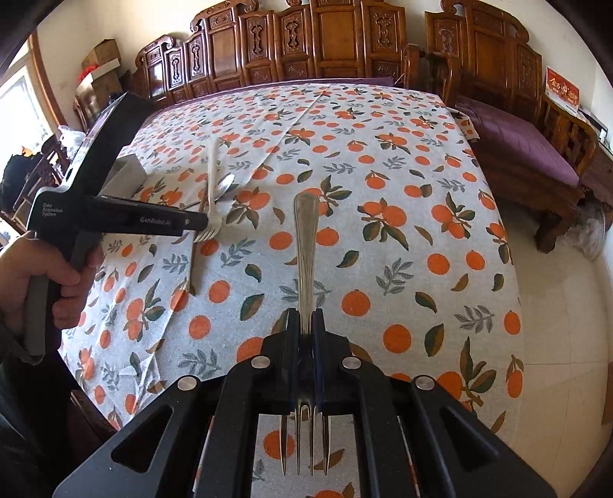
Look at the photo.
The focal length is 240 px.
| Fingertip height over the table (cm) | 3.5 |
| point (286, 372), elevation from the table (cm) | 7.6 |
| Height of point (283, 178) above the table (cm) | 0.0 |
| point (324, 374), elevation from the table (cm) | 7.5 |
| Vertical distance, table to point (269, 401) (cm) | 8.3 |
